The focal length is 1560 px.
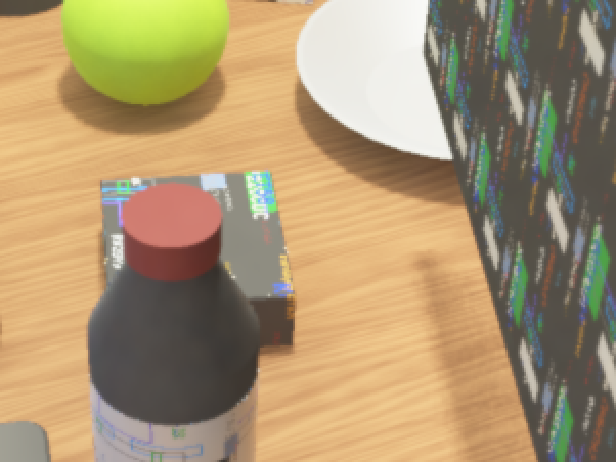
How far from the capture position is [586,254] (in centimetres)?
40.8

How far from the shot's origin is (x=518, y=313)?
48.3 centimetres

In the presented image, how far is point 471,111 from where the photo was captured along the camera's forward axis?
540mm

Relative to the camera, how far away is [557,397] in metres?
0.441

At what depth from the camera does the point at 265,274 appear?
63.1 centimetres
